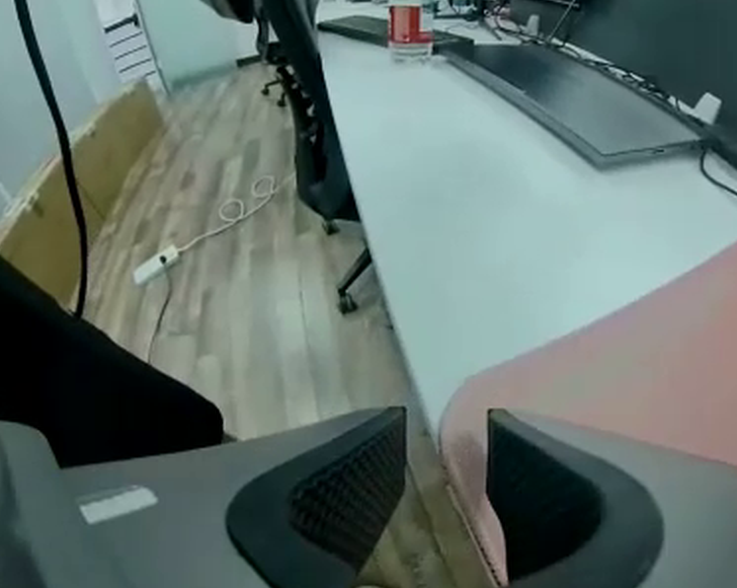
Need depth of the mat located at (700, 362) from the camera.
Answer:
approximately 0.099 metres
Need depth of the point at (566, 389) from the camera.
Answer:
approximately 0.113 metres
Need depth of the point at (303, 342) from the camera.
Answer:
approximately 0.994 metres
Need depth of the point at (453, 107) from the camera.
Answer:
approximately 0.272 metres
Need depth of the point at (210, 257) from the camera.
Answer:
approximately 1.267 metres
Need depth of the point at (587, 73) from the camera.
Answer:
approximately 0.284 metres
